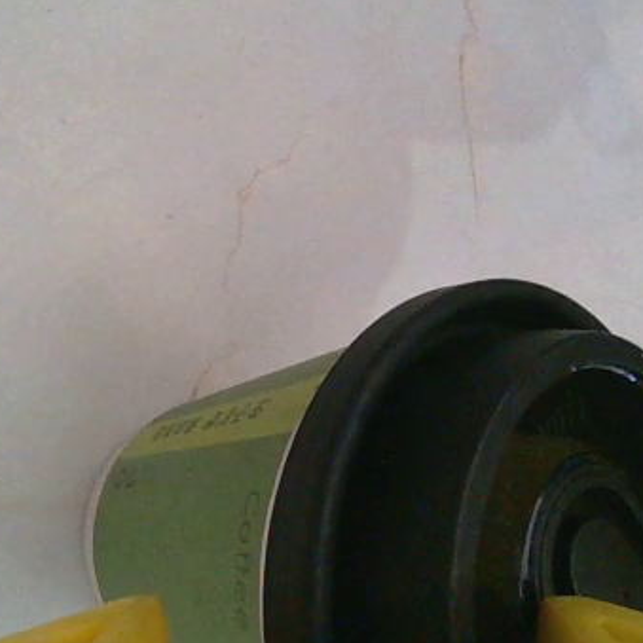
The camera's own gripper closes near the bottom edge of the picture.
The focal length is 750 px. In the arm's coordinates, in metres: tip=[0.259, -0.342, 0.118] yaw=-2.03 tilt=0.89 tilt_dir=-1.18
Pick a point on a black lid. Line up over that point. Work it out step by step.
Black lid: pixel (488, 473)
Spot straight below the gripper: (349, 635)
Gap right in the picture ≈ 0.005 m
Gap up in the picture ≈ 0.020 m
Picture right, in the arm's axes = (cos(yaw), sin(yaw)) = (cos(-2.03), sin(-2.03)) = (-0.443, -0.896)
Picture up, in the arm's axes = (-sin(yaw), cos(yaw)) = (0.896, -0.443)
Move = gap right · picture right + gap up · picture up = 0.005 · (-0.443, -0.896) + 0.020 · (0.896, -0.443) = (0.016, -0.013) m
Target = tip + move = (0.259, -0.342) + (0.016, -0.013) = (0.275, -0.355) m
Distance to move = √(0.016² + (-0.013)²) = 0.021 m
Already lined up (within 0.02 m)? 0.021 ≥ 0.02, so no
